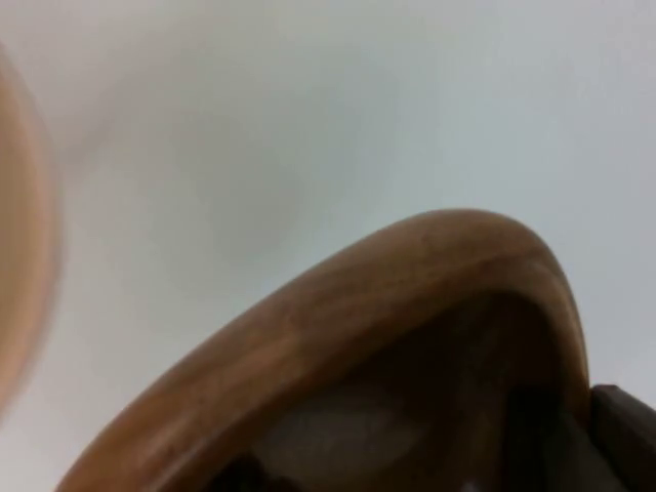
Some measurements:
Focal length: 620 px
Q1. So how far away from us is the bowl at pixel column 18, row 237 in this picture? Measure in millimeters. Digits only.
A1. 274

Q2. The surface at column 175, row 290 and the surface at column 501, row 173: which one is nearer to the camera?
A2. surface at column 175, row 290

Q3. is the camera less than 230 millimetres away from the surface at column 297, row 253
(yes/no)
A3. No

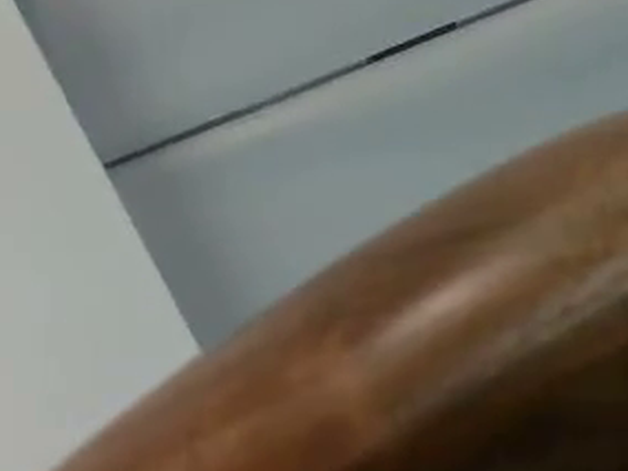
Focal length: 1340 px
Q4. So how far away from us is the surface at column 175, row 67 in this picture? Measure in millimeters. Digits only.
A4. 579

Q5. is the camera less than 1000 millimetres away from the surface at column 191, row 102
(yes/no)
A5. Yes

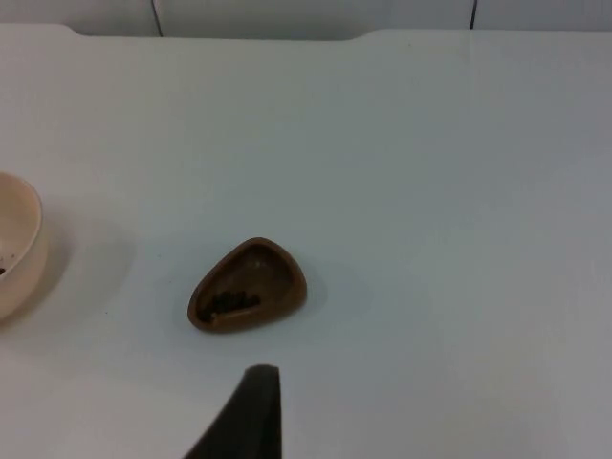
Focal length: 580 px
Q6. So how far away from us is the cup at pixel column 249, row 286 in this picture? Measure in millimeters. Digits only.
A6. 471

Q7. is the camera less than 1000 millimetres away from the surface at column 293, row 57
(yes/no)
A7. Yes

